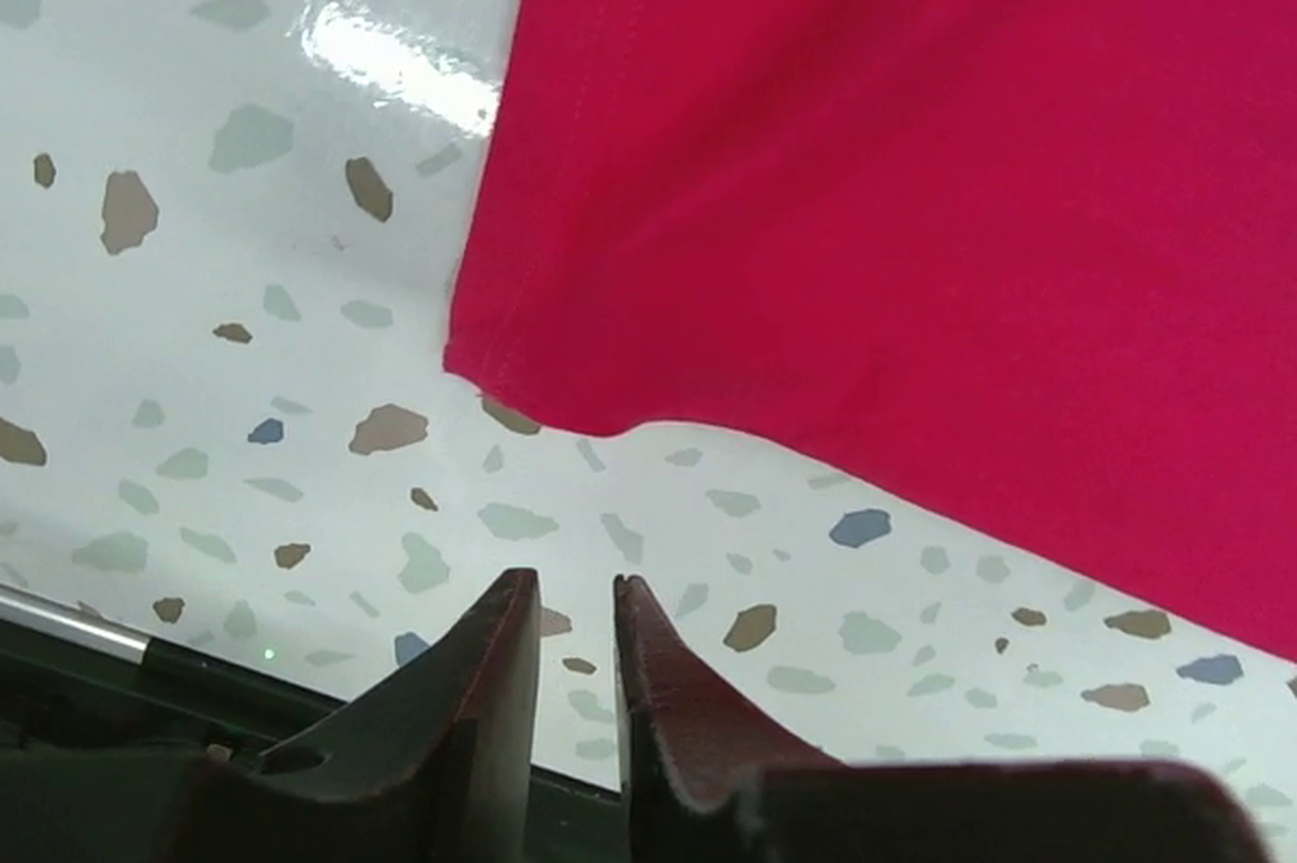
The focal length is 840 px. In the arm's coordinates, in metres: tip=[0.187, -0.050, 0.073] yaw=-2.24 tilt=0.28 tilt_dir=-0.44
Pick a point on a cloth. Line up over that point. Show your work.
Cloth: at (920, 206)
Going straight down, the gripper lands at: (601, 403)
Error right in the picture ≈ 0.067 m
Error up in the picture ≈ 0.051 m
Picture right, in the arm's axes = (cos(yaw), sin(yaw)) = (cos(-2.24), sin(-2.24)) = (-0.620, -0.784)
Picture up, in the arm's axes = (-sin(yaw), cos(yaw)) = (0.784, -0.620)
Move = error right × picture right + error up × picture up = 0.067 × (-0.620, -0.784) + 0.051 × (0.784, -0.620) = (-0.002, -0.084) m
Target = tip + move = (0.187, -0.050) + (-0.002, -0.084) = (0.185, -0.134) m
Length of the move = √((-0.002)² + (-0.084)²) = 0.084 m
Lined up already (within 0.02 m)? 0.084 ≥ 0.02, so no
